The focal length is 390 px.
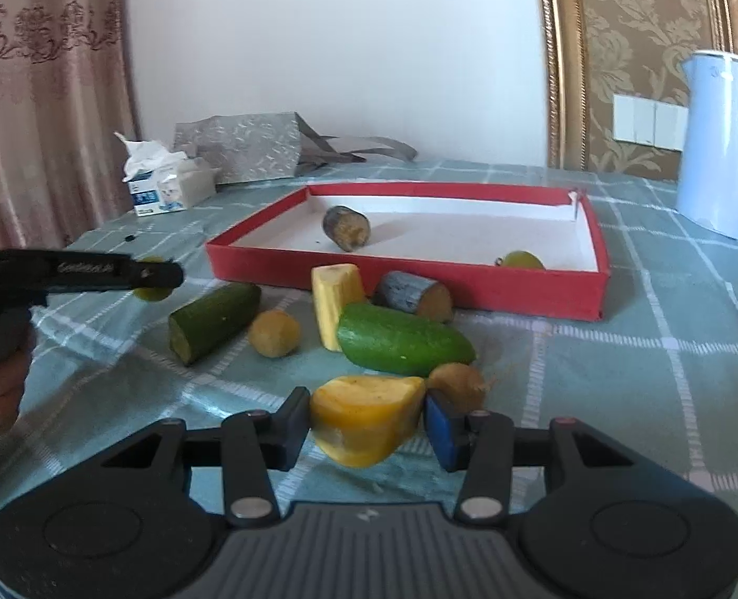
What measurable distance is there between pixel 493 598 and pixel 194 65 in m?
1.263

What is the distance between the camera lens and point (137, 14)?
0.883m

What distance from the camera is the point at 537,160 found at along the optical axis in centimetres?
74.9

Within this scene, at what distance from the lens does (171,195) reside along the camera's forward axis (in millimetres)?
577

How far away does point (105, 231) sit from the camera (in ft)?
1.848

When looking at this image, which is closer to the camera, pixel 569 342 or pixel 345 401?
pixel 345 401

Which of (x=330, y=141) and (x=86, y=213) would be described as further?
(x=86, y=213)

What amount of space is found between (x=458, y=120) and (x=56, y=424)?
2.795 feet

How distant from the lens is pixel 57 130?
825 millimetres

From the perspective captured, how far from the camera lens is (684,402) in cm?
15.4

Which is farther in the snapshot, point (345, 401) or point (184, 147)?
point (184, 147)

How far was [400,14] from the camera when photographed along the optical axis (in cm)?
69.2

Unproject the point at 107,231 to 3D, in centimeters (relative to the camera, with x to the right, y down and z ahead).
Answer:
(-45.1, -11.7, 56.1)

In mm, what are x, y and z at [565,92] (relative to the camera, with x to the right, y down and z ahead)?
(360, -379, 578)

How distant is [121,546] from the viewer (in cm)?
4.0

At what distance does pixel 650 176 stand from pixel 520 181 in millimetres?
333

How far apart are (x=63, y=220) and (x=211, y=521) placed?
1.297 metres

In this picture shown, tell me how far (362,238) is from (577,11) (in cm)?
61.8

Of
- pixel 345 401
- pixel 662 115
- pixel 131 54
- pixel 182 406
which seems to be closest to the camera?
pixel 345 401

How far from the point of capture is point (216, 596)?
0.036 metres

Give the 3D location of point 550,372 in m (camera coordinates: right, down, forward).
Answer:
(0.099, 0.040, 0.196)

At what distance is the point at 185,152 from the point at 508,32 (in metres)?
0.687

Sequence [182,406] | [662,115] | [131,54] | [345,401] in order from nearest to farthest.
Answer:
[345,401]
[182,406]
[662,115]
[131,54]
